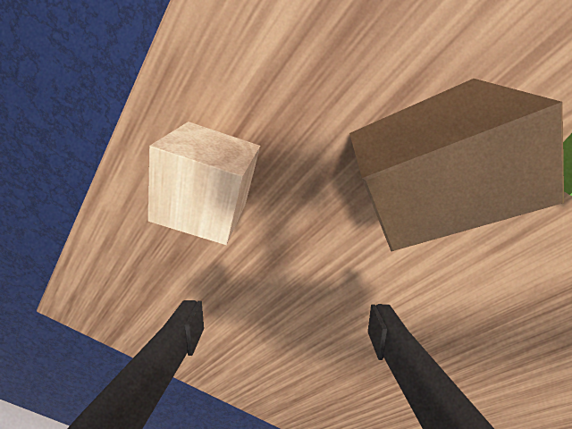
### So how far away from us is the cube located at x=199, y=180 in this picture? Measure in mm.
approx. 145 millimetres

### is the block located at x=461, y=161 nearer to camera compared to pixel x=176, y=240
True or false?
true

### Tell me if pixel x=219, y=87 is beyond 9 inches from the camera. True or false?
false

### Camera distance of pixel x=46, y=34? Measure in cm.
approx. 99.4 centimetres

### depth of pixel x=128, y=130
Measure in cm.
approx. 18.6 centimetres

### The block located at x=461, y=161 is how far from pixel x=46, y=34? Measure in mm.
approx. 1428 millimetres

